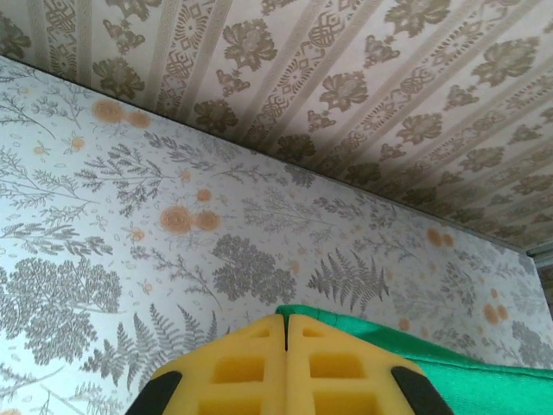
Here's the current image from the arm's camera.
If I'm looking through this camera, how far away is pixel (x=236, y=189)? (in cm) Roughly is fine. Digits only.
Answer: 50
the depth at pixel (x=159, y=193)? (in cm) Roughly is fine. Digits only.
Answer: 44
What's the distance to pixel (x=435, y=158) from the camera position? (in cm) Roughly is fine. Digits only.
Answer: 57
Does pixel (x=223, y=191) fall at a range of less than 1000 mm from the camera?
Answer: Yes.
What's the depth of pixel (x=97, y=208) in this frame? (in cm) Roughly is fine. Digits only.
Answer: 40
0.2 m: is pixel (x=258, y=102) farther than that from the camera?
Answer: Yes.
